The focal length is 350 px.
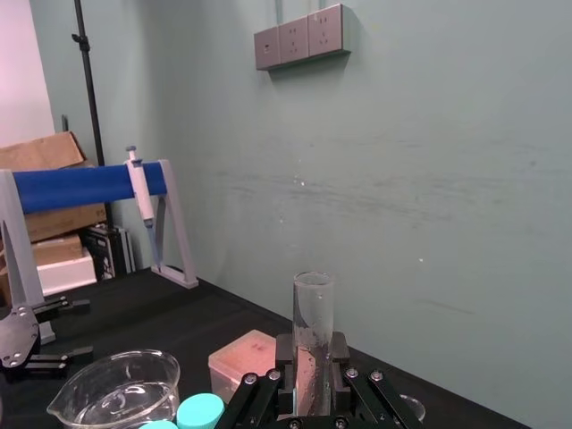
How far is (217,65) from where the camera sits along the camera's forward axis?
105.9 cm

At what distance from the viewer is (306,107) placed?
2.821ft

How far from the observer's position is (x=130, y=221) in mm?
1763

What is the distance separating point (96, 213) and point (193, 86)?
1012 mm

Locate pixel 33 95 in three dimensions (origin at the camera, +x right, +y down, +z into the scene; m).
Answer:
(-1.659, -0.811, 2.259)

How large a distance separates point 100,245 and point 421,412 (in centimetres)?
171.1

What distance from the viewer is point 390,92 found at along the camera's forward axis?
0.71m

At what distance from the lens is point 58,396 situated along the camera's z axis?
279mm

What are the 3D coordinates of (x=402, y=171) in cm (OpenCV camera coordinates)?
(23.1, -10.0, 72.0)

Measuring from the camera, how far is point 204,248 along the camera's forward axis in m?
1.31

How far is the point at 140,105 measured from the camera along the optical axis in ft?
4.74

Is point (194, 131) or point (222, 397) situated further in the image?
point (194, 131)

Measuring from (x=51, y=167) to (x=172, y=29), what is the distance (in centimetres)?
92.6

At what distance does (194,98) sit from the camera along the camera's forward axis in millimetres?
1174

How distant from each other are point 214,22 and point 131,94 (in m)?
0.64

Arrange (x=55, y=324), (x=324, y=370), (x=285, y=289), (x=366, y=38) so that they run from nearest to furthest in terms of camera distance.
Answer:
(x=324, y=370)
(x=55, y=324)
(x=366, y=38)
(x=285, y=289)

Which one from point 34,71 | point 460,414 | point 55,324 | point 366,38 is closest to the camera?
point 460,414

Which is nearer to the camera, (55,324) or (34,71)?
(55,324)

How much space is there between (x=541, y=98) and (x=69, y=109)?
7.745 feet

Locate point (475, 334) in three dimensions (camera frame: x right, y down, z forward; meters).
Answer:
(0.361, 0.223, 0.679)

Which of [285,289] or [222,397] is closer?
[222,397]

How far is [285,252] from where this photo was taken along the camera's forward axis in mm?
1011

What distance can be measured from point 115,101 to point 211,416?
1.70 m
